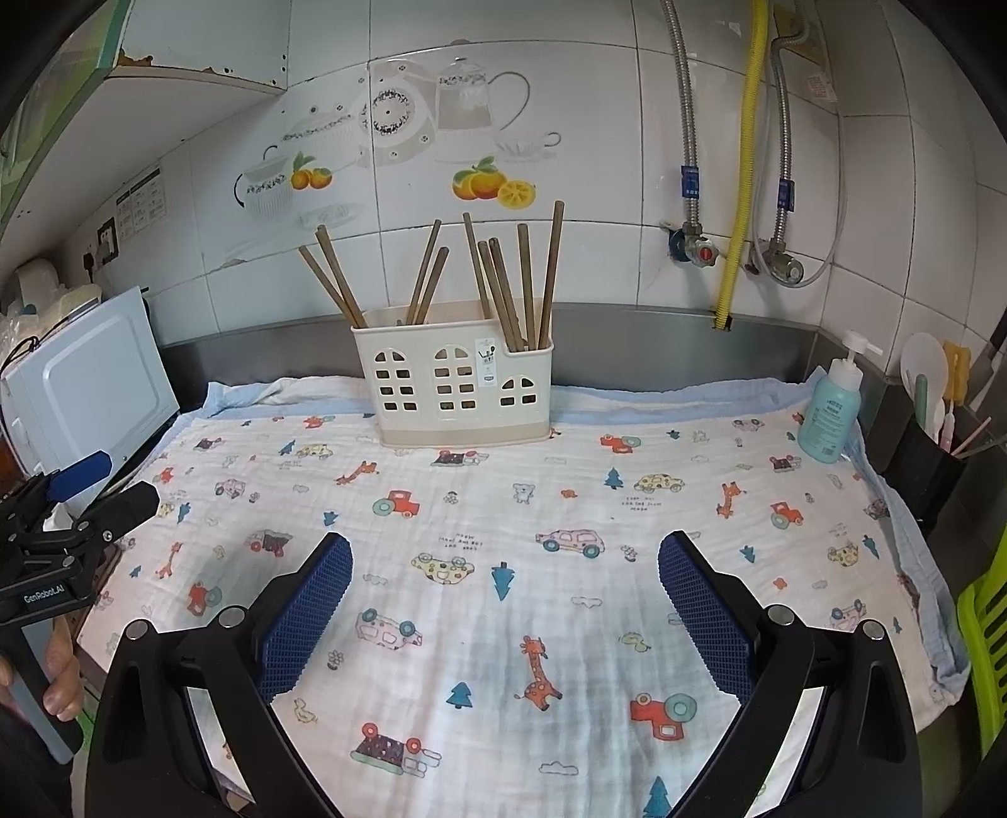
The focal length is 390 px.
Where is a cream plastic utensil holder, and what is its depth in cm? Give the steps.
Location: (445, 382)
Endpoints: (367, 381), (550, 366)
Span in the image = √((550 − 367)² + (381 − 366)²) = 184 px
Real span ≈ 18.7 cm
Depth = focal length × real span / span in the image = 390 × 18.7 / 184 = 39.6 cm
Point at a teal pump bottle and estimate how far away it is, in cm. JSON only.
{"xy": [830, 416], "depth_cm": 33.4}
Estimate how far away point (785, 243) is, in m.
0.35
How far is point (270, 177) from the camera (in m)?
0.38
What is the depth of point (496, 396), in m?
0.39
